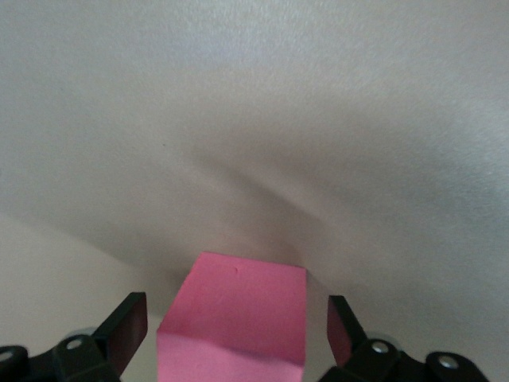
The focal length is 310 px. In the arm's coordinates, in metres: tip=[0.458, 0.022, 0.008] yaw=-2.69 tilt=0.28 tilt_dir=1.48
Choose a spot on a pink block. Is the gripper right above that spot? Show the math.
Pink block: at (232, 326)
Spot straight below the gripper: (237, 311)
Gap right in the picture ≈ 0.006 m
Gap up in the picture ≈ 0.018 m, after correcting for the viewing angle (in raw pixels, the point is below the landing spot)
Picture right, in the arm's axes = (cos(yaw), sin(yaw)) = (cos(-2.69), sin(-2.69)) = (-0.900, -0.436)
Picture up, in the arm's axes = (-sin(yaw), cos(yaw)) = (0.436, -0.900)
Move = gap right · picture right + gap up · picture up = 0.006 · (-0.900, -0.436) + 0.018 · (0.436, -0.900) = (0.002, -0.019) m
Target = tip + move = (0.458, 0.022) + (0.002, -0.019) = (0.460, 0.003) m
Length of the move = √(0.002² + (-0.019)²) = 0.019 m
Lined up (within 0.02 m)? 0.019 < 0.02, so yes
